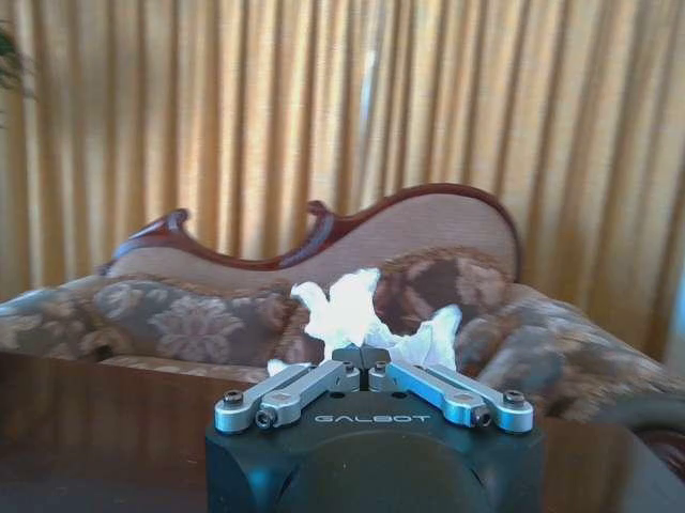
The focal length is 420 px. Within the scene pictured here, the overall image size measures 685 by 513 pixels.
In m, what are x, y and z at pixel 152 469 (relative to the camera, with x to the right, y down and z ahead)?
(-0.153, 0.174, 0.342)

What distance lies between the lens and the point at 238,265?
5.569 ft

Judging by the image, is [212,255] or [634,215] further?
[634,215]

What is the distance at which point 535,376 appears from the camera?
0.82 m

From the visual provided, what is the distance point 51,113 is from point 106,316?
4.699 feet

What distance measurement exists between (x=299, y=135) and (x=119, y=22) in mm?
1074

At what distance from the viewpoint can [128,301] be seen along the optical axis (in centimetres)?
144.8

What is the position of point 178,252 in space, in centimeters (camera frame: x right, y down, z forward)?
(-64.9, -2.7, 169.5)

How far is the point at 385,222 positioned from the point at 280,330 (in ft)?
1.88

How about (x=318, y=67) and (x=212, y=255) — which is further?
(x=318, y=67)

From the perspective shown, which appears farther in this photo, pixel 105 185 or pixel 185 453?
pixel 105 185

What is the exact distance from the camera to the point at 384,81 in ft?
6.78

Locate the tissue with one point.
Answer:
[349,305]

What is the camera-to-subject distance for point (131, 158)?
2235mm

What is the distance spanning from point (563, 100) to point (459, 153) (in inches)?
21.70

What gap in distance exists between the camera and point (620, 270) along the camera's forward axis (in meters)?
2.17

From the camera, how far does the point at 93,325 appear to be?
1.45 m

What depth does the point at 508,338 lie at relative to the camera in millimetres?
1063
